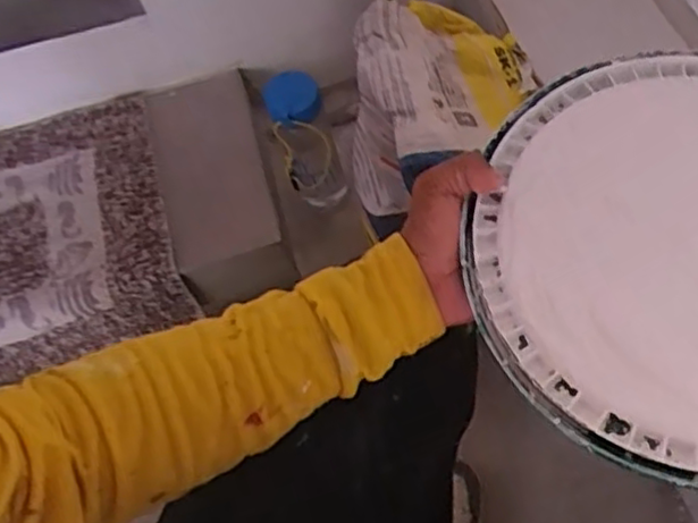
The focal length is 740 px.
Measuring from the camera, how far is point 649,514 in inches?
32.50

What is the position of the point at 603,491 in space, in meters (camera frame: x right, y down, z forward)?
(0.297, 0.268, 0.840)

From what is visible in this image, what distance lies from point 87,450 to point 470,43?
22.92 inches

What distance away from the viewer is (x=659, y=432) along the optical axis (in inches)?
15.82

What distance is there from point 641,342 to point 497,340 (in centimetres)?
8.6

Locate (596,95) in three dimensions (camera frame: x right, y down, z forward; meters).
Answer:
(0.181, -0.121, 0.514)

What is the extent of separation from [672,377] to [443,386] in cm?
16.5

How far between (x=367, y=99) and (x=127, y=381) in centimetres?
41.2

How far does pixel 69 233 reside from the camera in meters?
0.989

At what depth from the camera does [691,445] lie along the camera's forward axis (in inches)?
15.54

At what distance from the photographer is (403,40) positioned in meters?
0.757

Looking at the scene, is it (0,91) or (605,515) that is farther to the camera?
(0,91)

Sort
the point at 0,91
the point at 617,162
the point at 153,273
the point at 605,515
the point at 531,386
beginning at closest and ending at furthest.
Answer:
1. the point at 531,386
2. the point at 617,162
3. the point at 605,515
4. the point at 153,273
5. the point at 0,91

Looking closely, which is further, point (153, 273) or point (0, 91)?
point (0, 91)

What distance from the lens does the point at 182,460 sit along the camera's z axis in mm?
444

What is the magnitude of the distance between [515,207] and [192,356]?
222 millimetres

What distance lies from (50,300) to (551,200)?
68.3 centimetres

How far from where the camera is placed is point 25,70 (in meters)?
1.046

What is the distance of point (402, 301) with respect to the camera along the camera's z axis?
470 millimetres

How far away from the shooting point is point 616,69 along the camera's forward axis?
0.517 meters

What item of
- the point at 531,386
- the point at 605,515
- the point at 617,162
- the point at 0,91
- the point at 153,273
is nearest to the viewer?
the point at 531,386

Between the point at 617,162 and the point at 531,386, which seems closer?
the point at 531,386

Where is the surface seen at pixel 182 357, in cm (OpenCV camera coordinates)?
(-9.3, 5.4, 44.5)
